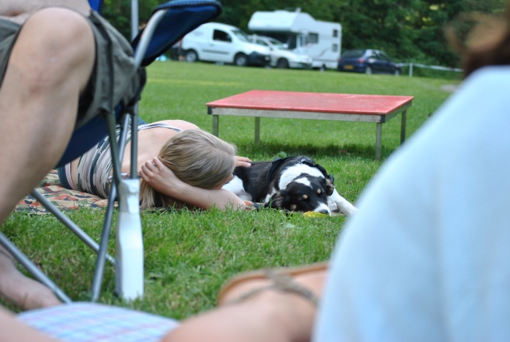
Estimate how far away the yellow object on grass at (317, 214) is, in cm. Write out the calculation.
Edges: (302, 214), (328, 215)
True size ≈ 13.5 cm
Size in the image = √((328 - 302)² + (215 - 214)²) = 26 px
Focal length ≈ 730 px
Depth = focal length · true size / size in the image = 730 · 13.5 / 26 = 379.0 cm
